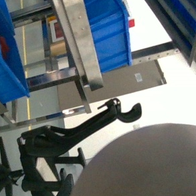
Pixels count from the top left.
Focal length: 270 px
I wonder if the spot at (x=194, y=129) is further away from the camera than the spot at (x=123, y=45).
No.
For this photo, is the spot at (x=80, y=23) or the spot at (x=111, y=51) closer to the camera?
The spot at (x=80, y=23).
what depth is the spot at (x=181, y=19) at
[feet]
5.1 ft.
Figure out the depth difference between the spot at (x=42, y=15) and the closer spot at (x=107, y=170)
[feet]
6.1 ft.
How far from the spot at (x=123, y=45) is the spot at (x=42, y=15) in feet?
2.9 ft.
